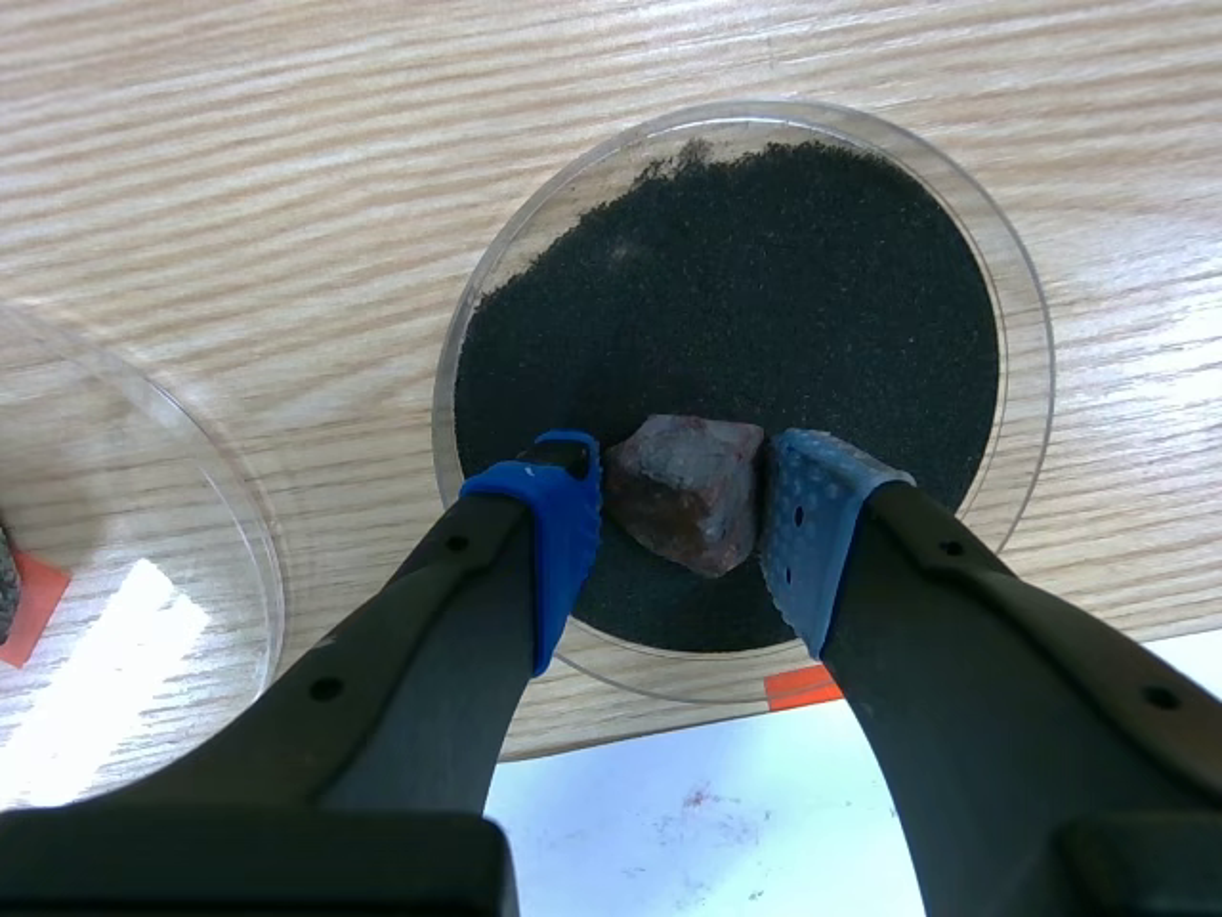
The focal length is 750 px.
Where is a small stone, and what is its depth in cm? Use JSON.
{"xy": [680, 486], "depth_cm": 13.2}
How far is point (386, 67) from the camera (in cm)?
10.0
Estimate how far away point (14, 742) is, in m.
0.132
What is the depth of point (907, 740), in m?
0.105
